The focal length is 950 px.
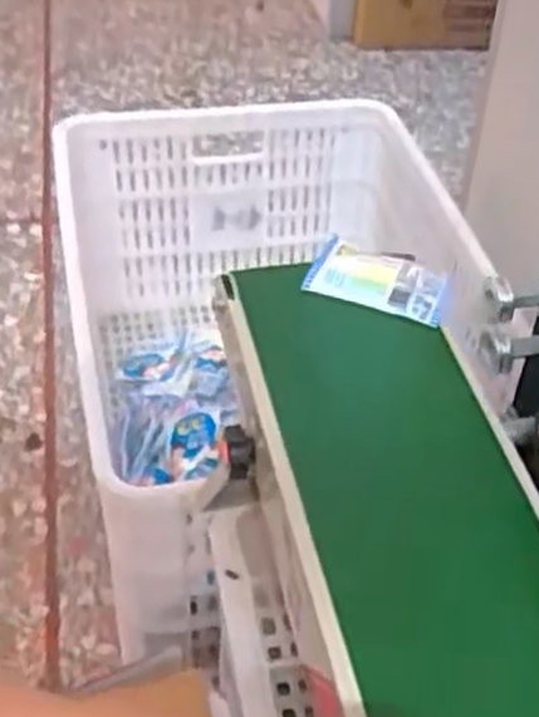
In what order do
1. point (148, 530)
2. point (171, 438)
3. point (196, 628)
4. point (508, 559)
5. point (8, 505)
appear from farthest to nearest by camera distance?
point (8, 505) > point (171, 438) > point (196, 628) > point (148, 530) > point (508, 559)

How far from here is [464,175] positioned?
168.4 cm

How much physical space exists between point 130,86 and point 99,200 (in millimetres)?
707

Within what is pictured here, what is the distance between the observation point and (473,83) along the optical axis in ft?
5.862

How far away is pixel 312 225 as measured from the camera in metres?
1.302

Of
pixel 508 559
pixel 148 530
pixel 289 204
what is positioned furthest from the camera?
pixel 289 204

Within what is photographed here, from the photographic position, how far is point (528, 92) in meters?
1.716

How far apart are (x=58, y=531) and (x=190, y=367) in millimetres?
269

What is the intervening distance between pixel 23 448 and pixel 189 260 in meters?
0.336

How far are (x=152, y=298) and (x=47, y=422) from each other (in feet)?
0.791

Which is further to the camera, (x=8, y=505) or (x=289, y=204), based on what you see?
(x=289, y=204)

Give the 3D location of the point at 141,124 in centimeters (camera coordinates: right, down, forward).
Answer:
(-14.8, -27.2, 113.2)

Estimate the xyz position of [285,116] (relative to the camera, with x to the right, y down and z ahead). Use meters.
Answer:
(0.022, -0.301, 1.191)

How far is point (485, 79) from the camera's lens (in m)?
1.765

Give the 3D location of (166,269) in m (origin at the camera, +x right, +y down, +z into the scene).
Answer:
(-0.138, -0.121, 1.313)

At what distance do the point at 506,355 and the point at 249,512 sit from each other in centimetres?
23.8

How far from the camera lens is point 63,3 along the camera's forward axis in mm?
1955

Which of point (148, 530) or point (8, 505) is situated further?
point (8, 505)

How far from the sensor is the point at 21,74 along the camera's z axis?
1.745 meters

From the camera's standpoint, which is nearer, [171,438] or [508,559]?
[508,559]

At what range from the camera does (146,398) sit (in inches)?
46.51

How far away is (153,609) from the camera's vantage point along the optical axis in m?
0.868

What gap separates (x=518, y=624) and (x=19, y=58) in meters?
1.497
